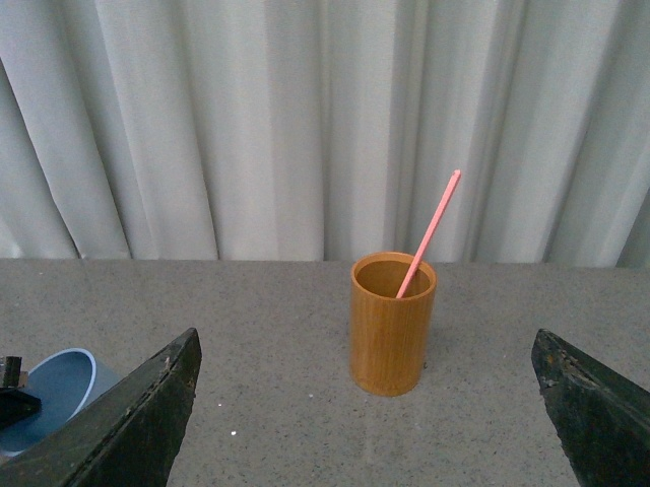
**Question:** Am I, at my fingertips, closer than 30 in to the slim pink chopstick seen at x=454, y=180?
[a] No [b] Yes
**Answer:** b

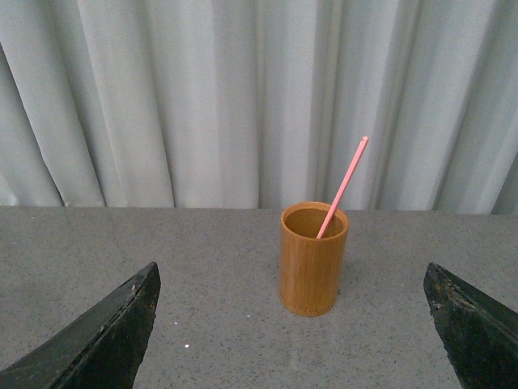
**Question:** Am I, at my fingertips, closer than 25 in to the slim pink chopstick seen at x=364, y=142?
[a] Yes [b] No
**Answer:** a

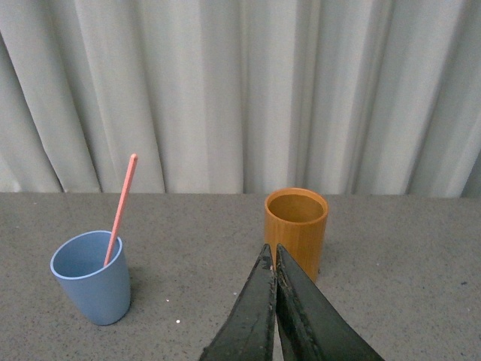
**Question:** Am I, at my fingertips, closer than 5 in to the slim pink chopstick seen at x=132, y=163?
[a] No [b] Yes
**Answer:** a

